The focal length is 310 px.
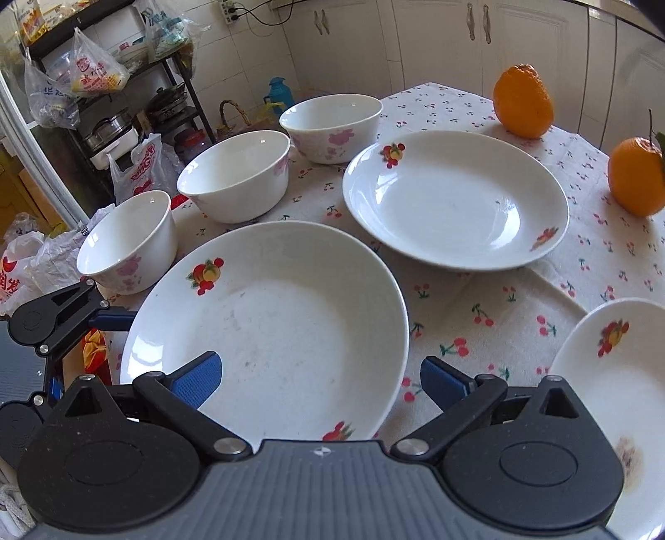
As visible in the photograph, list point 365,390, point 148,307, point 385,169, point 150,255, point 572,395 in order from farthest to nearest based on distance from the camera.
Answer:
point 385,169
point 150,255
point 148,307
point 365,390
point 572,395

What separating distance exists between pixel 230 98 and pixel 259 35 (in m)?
0.426

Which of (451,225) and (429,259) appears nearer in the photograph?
(429,259)

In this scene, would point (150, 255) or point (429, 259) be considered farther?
point (150, 255)

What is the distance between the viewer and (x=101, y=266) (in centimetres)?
24.3

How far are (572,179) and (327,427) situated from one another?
1.088 ft

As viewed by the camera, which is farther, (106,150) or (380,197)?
(106,150)

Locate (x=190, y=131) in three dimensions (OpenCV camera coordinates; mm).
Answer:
(-656, -766, 1309)

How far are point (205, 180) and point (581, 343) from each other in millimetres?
338

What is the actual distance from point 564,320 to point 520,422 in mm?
151

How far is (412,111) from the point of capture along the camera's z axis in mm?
363

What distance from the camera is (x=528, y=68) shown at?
0.227m

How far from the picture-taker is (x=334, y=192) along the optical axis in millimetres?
281

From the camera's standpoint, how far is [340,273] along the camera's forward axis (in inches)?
7.58

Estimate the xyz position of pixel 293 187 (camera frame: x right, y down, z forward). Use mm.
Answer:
(-29, -98, 298)

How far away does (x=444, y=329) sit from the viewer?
176 mm

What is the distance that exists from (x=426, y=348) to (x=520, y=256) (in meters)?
0.087

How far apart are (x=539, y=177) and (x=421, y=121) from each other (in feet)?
0.628

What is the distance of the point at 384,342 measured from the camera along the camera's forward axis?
0.154 m

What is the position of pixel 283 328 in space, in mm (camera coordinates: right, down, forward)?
(-25, 27, 196)

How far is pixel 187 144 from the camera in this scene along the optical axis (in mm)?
1261

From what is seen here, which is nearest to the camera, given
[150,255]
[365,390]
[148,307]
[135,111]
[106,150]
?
[365,390]

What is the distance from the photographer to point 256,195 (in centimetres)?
24.5
